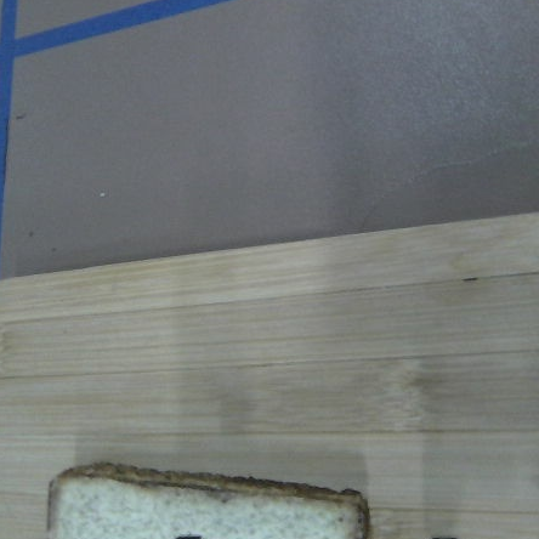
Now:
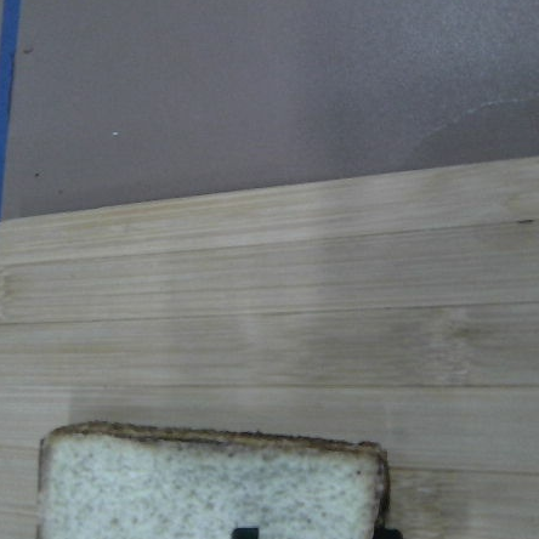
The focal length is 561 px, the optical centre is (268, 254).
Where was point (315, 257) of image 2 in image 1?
[284, 313]
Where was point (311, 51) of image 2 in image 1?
[279, 117]
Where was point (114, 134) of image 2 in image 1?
[102, 195]
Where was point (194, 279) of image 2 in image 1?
[176, 334]
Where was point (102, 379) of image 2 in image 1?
[94, 428]
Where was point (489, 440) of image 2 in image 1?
[443, 481]
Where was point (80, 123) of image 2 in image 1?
[70, 184]
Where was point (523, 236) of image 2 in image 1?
[468, 292]
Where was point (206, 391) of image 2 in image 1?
[189, 439]
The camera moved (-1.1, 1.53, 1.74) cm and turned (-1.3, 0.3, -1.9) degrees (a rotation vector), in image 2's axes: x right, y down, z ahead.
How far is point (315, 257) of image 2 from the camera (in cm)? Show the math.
Same point in image 1: (284, 313)
Lens distortion: small
With the camera's turn undone = (284, 313) rotated by (1.3, -0.3, 1.9) degrees = (279, 301)
Disparity in y = 301 - 257 = 44 px
Pixels from centre = 301 - 254 = 47 px
Depth = (focal length * move down - pixels from centre * move ahead) / disparity = (561 * 1.53 - 47 * 1.74) / 44 = (858.33 - 81.78) / 44 = 776.55 / 44 = 17.6 cm
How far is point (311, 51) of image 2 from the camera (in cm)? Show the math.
Same point in image 1: (279, 117)
Lens distortion: small
With the camera's turn undone = (279, 117) rotated by (1.3, -0.3, 1.9) degrees = (281, 104)
Disparity in y = 104 - 51 = 53 px
Pixels from centre = 104 - 254 = -150 px
Depth = (focal length * move down - pixels from centre * move ahead) / disparity = (561 * 1.53 - (-150) * 1.74) / 53 = (858.33 - (-261)) / 53 = 1119.33 / 53 = 21.1 cm
